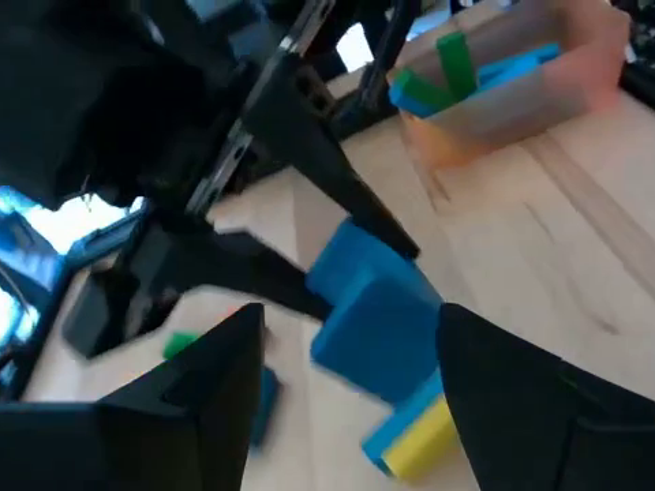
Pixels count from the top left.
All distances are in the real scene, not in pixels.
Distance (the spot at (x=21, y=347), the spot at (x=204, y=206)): 535 mm
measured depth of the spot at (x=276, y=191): 556 mm
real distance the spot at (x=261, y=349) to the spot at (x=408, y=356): 74 mm
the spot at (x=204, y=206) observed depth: 176 mm
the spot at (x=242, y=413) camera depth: 81 mm
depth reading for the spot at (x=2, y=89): 105 mm
